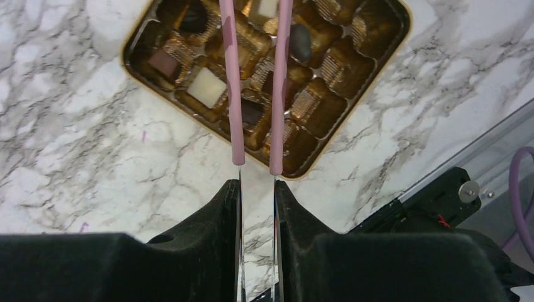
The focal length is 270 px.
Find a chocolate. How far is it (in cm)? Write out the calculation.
Pixel: (162, 61)
Opposite edges: (159, 72), (173, 57)
Size in the image = √((173 − 159)² + (72 − 57)²) = 21 px
Physical size ≈ 1.6 cm
Distance from the camera = focal length × physical size ÷ size in the image = 270 × 1.6 ÷ 21 = 20.6 cm
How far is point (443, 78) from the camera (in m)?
0.31
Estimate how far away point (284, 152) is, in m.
0.28
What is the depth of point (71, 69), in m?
0.25
